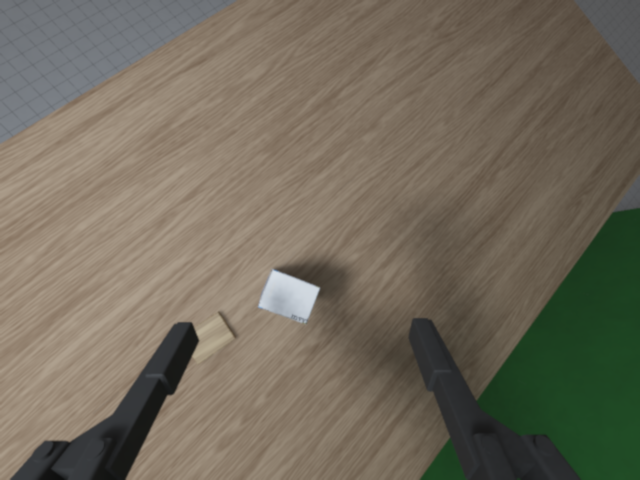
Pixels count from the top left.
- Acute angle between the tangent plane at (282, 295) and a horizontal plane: 0 degrees
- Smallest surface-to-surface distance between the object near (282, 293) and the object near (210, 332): 5.6 centimeters
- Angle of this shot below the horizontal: 77 degrees
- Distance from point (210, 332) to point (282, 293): 15.8 centimeters
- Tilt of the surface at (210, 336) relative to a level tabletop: 0 degrees
